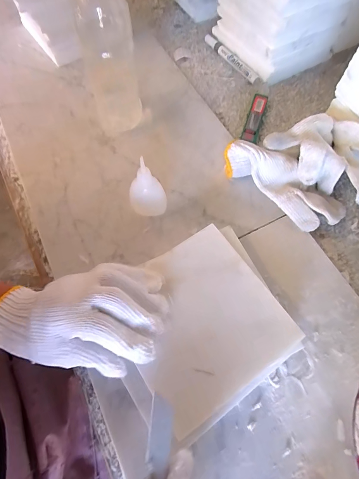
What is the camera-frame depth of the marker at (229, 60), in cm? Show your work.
Edge pixels: (205, 35), (255, 80)
Real size across the line of sight ≈ 12.0 cm
Size in the image = sqrt((255 - 205)^2 + (80 - 35)^2) = 67 px
Focal length ≈ 280 px
Distance = focal length * real size / size in the image = 280 * 12.0 / 67 = 50.1 cm
